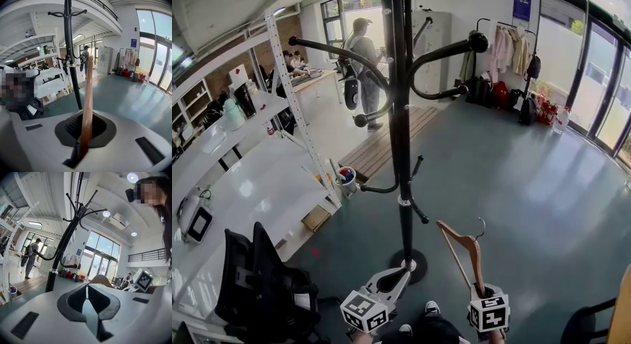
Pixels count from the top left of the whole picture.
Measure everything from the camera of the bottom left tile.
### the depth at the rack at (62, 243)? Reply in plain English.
I'd estimate 27 centimeters.

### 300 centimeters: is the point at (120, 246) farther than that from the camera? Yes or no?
Yes.

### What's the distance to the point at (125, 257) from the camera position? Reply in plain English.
Maybe 454 centimeters.

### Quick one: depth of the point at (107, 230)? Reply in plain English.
The depth is 396 centimeters.

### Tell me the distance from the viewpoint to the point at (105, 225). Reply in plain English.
I'd say 393 centimeters.

